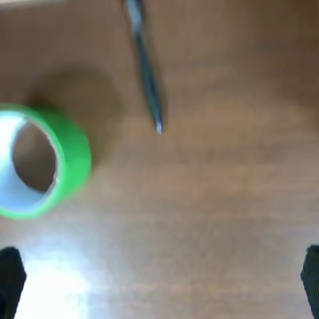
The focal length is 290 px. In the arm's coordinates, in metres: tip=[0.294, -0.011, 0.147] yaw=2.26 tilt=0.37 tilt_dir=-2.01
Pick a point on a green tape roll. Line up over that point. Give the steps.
Green tape roll: pixel (26, 159)
Spot straight below the gripper: (195, 176)
Error right in the picture ≈ -0.162 m
Error up in the picture ≈ 0.009 m
Picture right, in the arm's axes = (cos(yaw), sin(yaw)) = (cos(2.26), sin(2.26)) = (-0.636, 0.772)
Picture up, in the arm's axes = (-sin(yaw), cos(yaw)) = (-0.772, -0.636)
Move = error right × picture right + error up × picture up = -0.162 × (-0.636, 0.772) + 0.009 × (-0.772, -0.636) = (0.096, -0.131) m
Goal = tip + move = (0.294, -0.011) + (0.096, -0.131) = (0.390, -0.142) m
Length of the move = √(0.096² + (-0.131)²) = 0.162 m
Lined up before the move (within 0.02 m)? 0.162 ≥ 0.02, so no
